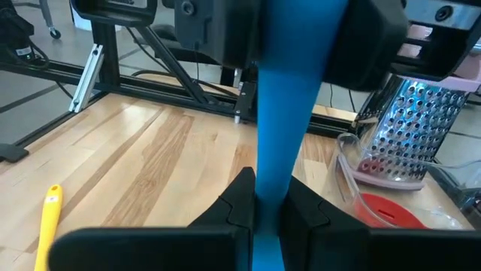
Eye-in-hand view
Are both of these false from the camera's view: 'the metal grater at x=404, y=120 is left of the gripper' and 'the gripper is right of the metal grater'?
Yes
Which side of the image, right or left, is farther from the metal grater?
Left
